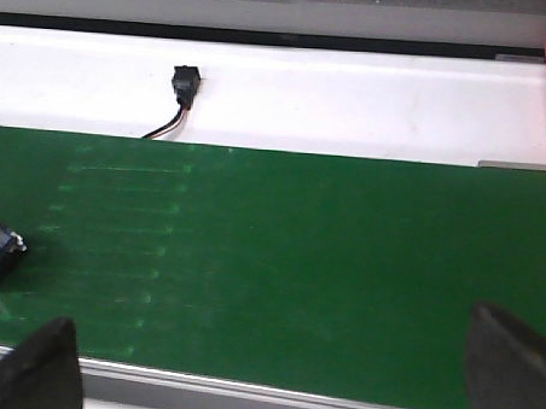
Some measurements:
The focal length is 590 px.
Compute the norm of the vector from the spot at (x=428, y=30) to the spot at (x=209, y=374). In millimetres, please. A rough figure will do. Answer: 346 mm
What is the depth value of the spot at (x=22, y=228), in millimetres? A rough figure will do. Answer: Roughly 349 mm from the viewpoint.
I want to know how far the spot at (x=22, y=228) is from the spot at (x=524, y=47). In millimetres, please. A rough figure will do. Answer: approx 408 mm
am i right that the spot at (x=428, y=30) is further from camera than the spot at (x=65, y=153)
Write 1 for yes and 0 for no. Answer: 1
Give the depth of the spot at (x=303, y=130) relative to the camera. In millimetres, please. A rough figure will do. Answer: It's about 468 mm away.
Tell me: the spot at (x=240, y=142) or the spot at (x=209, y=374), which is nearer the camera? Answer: The spot at (x=209, y=374) is closer to the camera.
